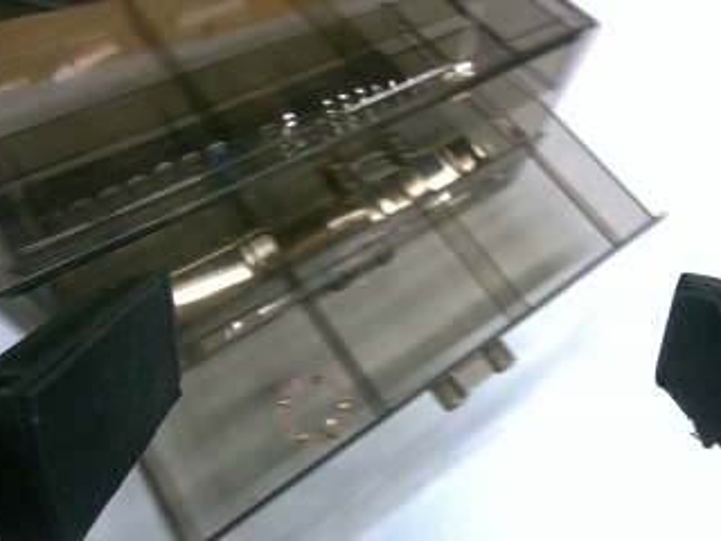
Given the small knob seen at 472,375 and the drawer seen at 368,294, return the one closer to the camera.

the small knob

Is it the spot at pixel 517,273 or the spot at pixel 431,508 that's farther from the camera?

the spot at pixel 517,273

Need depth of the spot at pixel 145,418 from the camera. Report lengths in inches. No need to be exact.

3 inches

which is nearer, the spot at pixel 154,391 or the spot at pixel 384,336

the spot at pixel 154,391

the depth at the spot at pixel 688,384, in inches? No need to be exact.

3 inches

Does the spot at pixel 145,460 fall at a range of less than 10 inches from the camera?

yep

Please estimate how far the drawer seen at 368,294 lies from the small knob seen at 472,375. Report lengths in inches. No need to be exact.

3 inches

